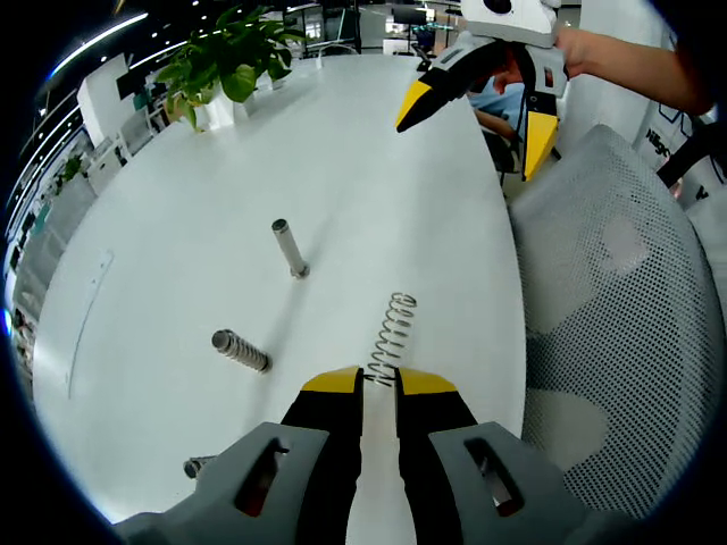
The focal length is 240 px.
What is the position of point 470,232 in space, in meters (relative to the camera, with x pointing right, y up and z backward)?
(0.097, 0.034, -0.226)

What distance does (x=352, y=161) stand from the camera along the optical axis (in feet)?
0.969

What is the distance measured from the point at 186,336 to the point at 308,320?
4.80 inches

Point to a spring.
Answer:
[392,334]

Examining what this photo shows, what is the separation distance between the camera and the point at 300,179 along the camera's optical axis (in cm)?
27.6

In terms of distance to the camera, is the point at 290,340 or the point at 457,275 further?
the point at 457,275

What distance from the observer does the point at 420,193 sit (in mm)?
258

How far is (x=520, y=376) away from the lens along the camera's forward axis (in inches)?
5.77

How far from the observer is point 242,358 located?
0.405ft

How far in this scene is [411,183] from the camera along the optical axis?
267mm

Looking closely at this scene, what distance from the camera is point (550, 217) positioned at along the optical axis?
192 millimetres

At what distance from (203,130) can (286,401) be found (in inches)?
25.17

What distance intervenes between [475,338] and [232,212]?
0.285 m

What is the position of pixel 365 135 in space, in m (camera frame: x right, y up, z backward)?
(-0.013, 0.205, -0.340)

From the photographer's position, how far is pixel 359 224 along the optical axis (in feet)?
0.758

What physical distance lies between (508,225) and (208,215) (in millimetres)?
358

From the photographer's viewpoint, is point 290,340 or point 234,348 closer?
point 234,348
